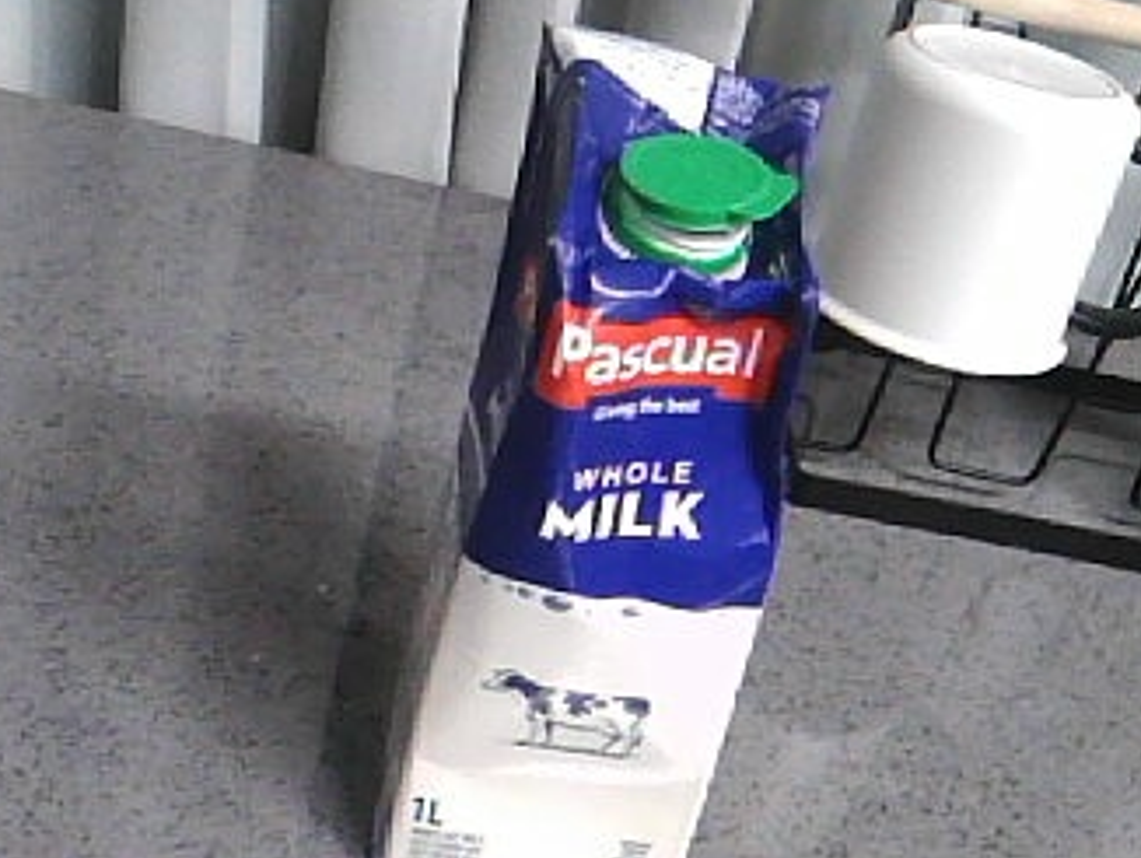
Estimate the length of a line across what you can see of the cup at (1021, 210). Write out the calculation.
Physical span: about 10.7 cm
Edges: (959, 370), (1081, 60)
Span in pixels = sqrt((1081 - 959)^2 + (370 - 60)^2) = 333 px
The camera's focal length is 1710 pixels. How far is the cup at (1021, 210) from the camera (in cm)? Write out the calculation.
Distance from the camera = focal length * physical span / span in pixels = 1710 * 10.7 / 333 = 54.9 cm
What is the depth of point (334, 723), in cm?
46.9
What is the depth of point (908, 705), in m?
0.545
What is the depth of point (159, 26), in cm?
69.8
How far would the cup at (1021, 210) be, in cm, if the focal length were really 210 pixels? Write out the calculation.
Distance from the camera = focal length * physical span / span in pixels = 210 * 10.7 / 333 = 6.7 cm
